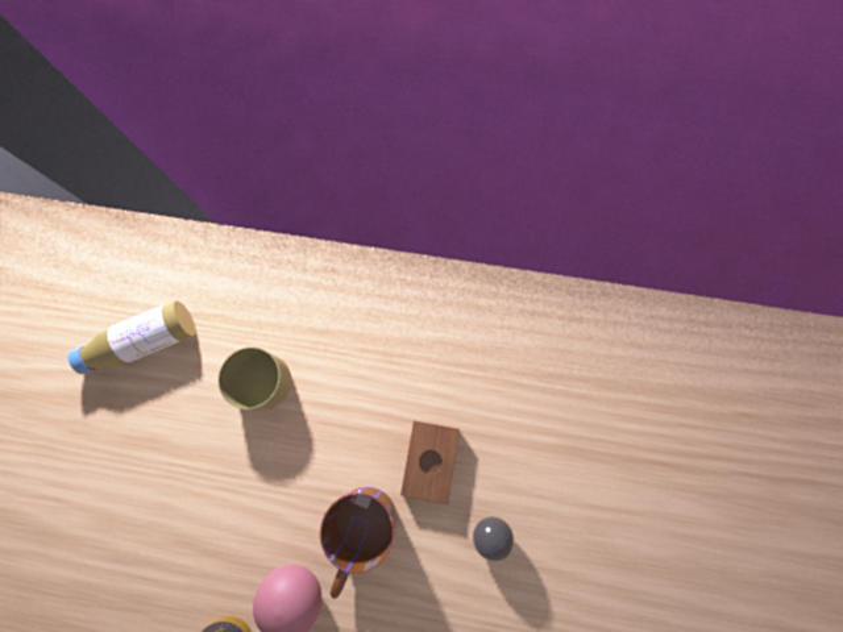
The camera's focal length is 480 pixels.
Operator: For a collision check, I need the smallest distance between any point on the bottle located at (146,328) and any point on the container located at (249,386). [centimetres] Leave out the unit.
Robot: 6.3
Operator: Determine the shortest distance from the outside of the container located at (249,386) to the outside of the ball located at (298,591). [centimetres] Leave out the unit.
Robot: 16.2
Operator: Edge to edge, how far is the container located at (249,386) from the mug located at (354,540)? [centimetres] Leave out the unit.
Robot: 12.7
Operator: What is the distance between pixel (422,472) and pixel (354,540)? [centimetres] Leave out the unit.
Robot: 10.5
